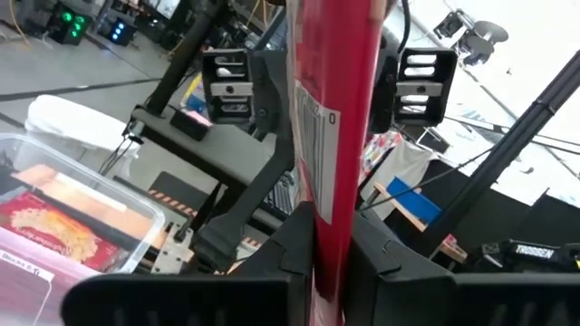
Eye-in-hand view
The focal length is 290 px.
How distant is the red packet seen at (x=337, y=119) from the spot at (x=190, y=104) (inches)? No need to be exact. Answer in a sentence.
As the crow flies, the spot at (x=190, y=104) to the red packet seen at (x=337, y=119) is 40 in.
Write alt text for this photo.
A shiny red item with a white printed label is held upright between black gripper fingers in a cluttered workshop.
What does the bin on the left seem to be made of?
It seems to be made of clear plastic.
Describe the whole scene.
A black gripper holds a shiny red item upright in the middle of the view. To the left is a clear bin with a red package inside, and behind are dark metal frames, cables and a grey floor. A blue object and other clutter can be seen on the right.
